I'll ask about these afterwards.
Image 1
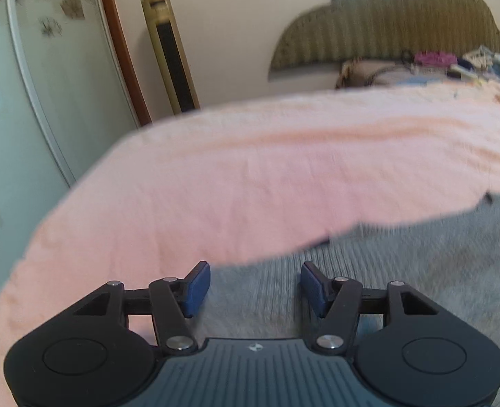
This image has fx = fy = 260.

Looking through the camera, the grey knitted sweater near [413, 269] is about 5 in away.
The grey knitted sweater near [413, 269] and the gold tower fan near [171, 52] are 47 in apart.
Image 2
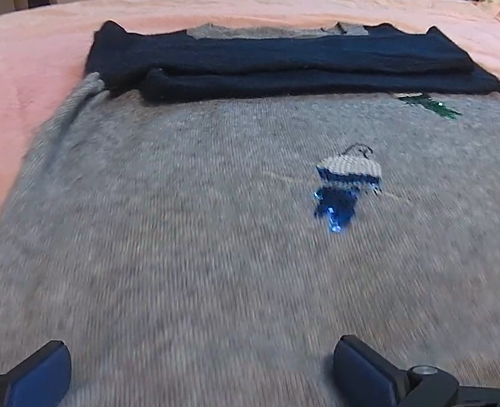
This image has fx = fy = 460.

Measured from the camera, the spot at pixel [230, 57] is 14 in away.
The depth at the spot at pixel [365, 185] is 9 in.
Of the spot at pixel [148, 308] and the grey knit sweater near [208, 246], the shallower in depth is the spot at pixel [148, 308].
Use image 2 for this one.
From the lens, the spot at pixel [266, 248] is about 7 in away.
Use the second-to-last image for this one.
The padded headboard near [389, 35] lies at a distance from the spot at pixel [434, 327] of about 62 in.
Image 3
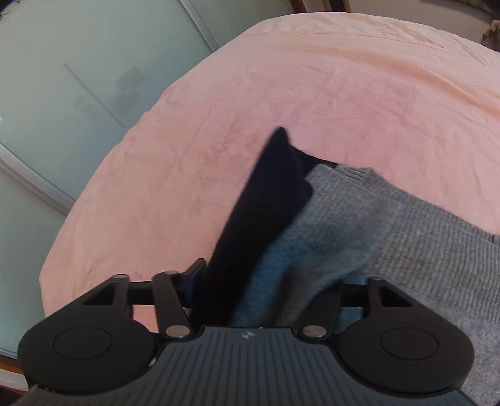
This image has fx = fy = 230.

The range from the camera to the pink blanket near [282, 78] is 12 in.
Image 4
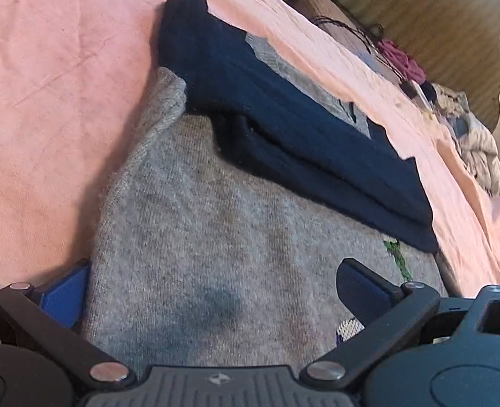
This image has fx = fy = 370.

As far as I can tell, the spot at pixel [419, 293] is 4 in from the camera.
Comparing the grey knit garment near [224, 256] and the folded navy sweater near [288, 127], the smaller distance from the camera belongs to the grey knit garment.
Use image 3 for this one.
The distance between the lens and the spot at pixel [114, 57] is 20 in.
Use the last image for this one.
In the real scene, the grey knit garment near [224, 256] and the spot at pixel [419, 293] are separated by 4 in, point to point.
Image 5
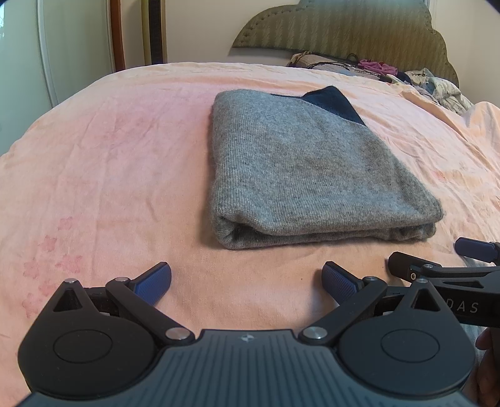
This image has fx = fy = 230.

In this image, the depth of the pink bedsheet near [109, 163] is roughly 9 in.
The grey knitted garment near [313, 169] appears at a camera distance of 7 in.
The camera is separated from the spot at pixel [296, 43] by 47 in.
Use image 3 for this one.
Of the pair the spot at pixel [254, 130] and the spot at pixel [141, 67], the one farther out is the spot at pixel [141, 67].
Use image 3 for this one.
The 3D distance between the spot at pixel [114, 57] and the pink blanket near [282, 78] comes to 22 in.
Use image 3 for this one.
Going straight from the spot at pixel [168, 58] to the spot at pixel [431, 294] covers 35 in.
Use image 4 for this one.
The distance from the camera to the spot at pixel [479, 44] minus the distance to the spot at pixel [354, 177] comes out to 50 in.
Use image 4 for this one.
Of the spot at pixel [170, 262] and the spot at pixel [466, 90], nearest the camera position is the spot at pixel [170, 262].
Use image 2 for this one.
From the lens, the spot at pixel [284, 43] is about 16 in away.
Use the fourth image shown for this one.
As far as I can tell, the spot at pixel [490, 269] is 23 in from the camera.
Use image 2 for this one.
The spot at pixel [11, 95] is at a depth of 14 in.
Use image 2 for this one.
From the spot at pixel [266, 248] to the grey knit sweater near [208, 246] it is 1 in.
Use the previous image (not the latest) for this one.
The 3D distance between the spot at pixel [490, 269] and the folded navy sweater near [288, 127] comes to 22 in.
